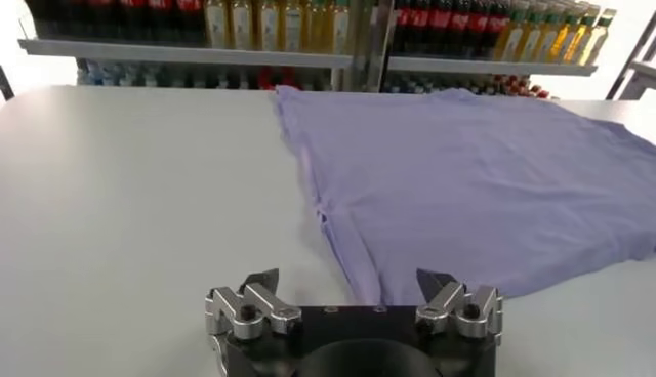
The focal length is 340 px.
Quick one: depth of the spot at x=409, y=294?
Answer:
Roughly 24.9 cm from the viewpoint.
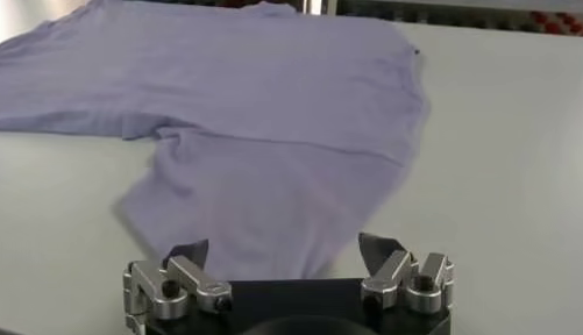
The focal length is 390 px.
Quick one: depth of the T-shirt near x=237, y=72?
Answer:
Roughly 47.9 cm from the viewpoint.
